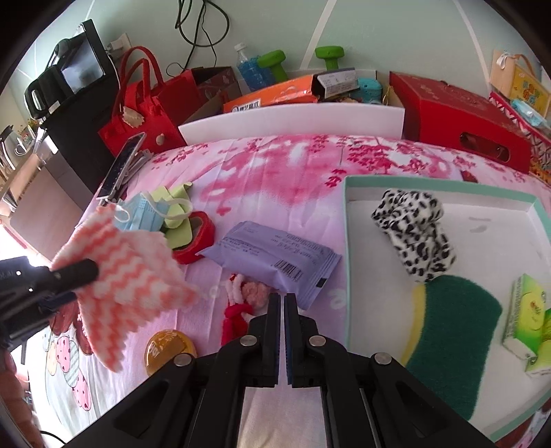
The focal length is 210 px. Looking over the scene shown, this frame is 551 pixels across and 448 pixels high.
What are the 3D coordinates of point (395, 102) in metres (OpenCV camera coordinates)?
(0.200, -0.240, 0.263)

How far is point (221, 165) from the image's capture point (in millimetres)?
273

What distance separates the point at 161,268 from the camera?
5.64 inches

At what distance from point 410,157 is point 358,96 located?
0.254m

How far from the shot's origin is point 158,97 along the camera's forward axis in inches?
11.16

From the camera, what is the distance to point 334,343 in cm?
7.5

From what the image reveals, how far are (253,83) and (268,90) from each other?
0.238 metres

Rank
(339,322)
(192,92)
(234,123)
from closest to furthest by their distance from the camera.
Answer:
(339,322)
(234,123)
(192,92)

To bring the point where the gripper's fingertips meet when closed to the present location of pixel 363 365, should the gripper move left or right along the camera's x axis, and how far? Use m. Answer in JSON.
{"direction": "right", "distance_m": 0.031}

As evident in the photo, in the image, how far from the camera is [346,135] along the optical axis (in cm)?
27.1

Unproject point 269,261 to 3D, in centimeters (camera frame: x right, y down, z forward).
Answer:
(-0.7, 1.2, 14.7)

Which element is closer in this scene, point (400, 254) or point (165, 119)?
point (400, 254)

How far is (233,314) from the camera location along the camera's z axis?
138 mm

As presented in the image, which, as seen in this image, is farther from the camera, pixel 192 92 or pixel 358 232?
pixel 192 92

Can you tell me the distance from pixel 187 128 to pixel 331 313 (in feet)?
1.323

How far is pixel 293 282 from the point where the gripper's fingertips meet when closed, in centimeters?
1.7

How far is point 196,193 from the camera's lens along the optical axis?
252 mm

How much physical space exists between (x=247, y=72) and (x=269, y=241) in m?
0.523

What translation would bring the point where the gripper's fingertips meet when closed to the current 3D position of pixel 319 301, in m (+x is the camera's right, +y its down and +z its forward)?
(0.029, 0.007, 0.023)

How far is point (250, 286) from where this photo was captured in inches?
5.94

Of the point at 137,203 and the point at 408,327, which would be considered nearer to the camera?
the point at 408,327

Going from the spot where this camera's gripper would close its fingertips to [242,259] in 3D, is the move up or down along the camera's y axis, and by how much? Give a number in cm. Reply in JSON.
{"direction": "up", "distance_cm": 2.5}

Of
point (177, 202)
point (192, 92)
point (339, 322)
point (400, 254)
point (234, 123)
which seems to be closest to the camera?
point (400, 254)

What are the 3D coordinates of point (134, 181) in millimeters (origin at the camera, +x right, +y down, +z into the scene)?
(-279, -119, 329)

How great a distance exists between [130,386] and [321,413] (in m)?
0.174

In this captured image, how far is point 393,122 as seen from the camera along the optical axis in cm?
24.4

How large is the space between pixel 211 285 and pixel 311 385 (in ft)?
0.436
